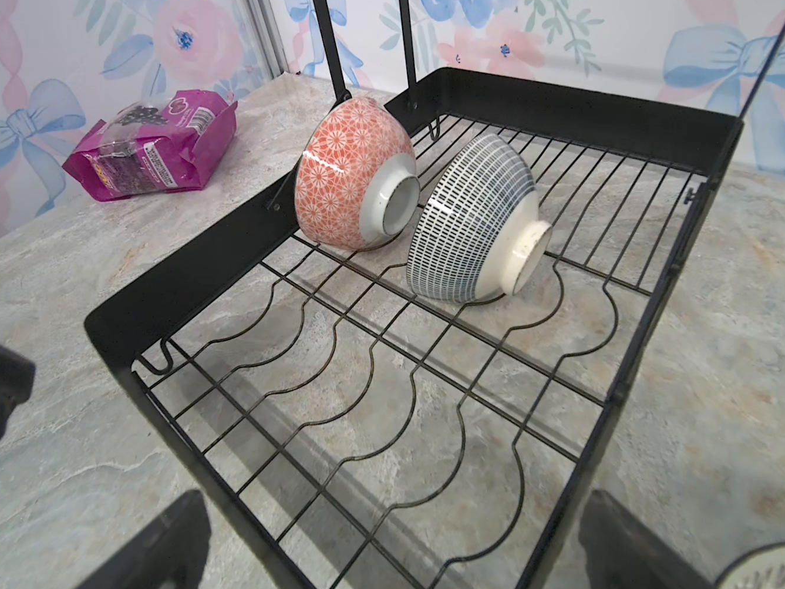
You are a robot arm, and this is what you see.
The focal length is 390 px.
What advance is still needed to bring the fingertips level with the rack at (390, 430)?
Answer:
0.128 meters.
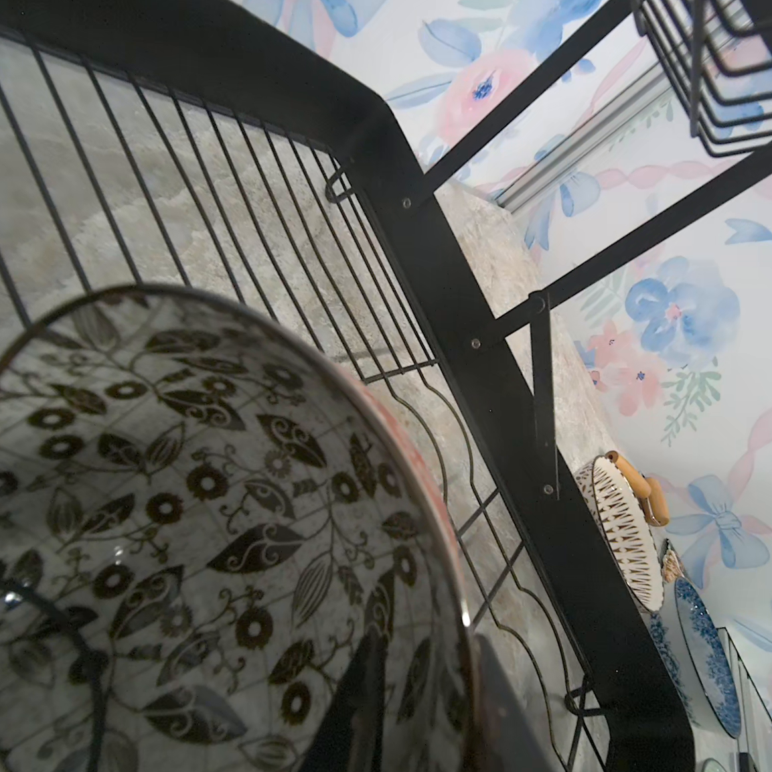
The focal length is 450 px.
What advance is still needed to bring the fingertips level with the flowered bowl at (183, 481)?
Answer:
0.034 meters.
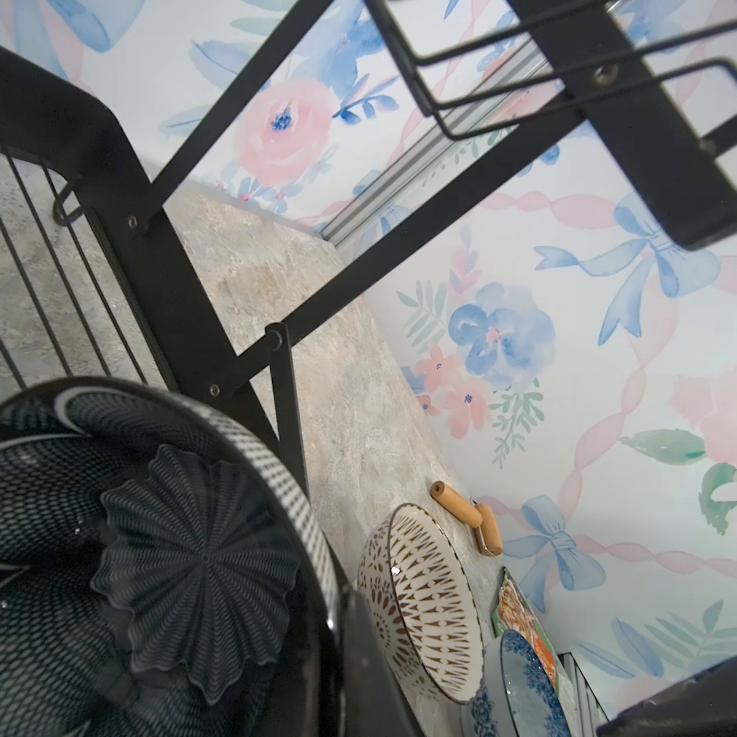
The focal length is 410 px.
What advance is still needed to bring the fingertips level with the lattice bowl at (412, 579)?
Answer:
0.157 meters.
